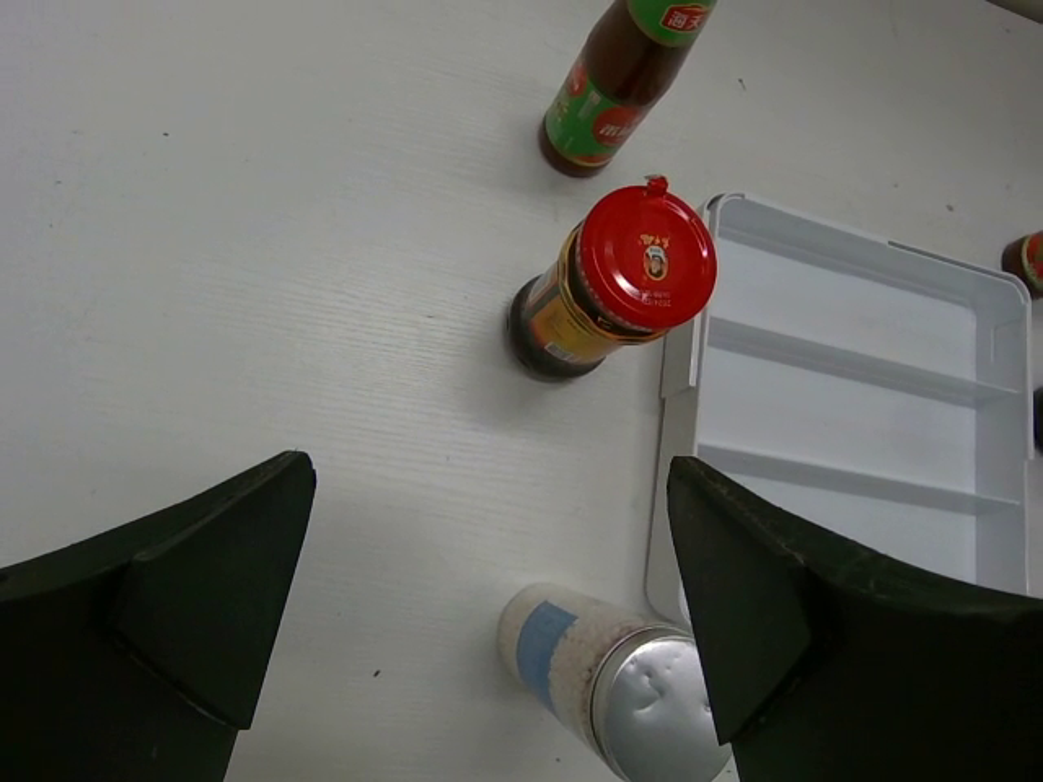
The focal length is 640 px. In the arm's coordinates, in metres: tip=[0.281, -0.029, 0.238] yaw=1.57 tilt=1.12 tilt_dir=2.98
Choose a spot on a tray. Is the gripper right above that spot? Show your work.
Tray: at (849, 375)
Spot straight below the gripper: (384, 506)
Gap right in the image ≈ 0.323 m
Gap up in the image ≈ 0.094 m
Image right, in the arm's axes = (cos(yaw), sin(yaw)) = (cos(1.57), sin(1.57)) = (0.001, 1.000)
Image up, in the arm's axes = (-sin(yaw), cos(yaw)) = (-1.000, 0.001)
Move = gap right × image right + gap up × image up = 0.323 × (0.001, 1.000) + 0.094 × (-1.000, 0.001) = (-0.094, 0.323) m
Goal = tip + move = (0.281, -0.029) + (-0.094, 0.323) = (0.187, 0.294) m
Distance to move = √((-0.094)² + 0.323²) = 0.336 m
Lined up (within 0.02 m)? 0.336 ≥ 0.02, so no
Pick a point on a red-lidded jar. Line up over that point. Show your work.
Red-lidded jar: at (631, 276)
Spot straight below the gripper: (384, 506)
Gap right in the image ≈ 0.085 m
Gap up in the image ≈ 0.092 m
Image right, in the arm's axes = (cos(yaw), sin(yaw)) = (cos(1.57), sin(1.57)) = (0.001, 1.000)
Image up, in the arm's axes = (-sin(yaw), cos(yaw)) = (-1.000, 0.001)
Move = gap right × image right + gap up × image up = 0.085 × (0.001, 1.000) + 0.092 × (-1.000, 0.001) = (-0.092, 0.085) m
Goal = tip + move = (0.281, -0.029) + (-0.092, 0.085) = (0.189, 0.056) m
Distance to move = √((-0.092)² + 0.085²) = 0.125 m
Lined up to begin with (within 0.02 m)? 0.125 ≥ 0.02, so no
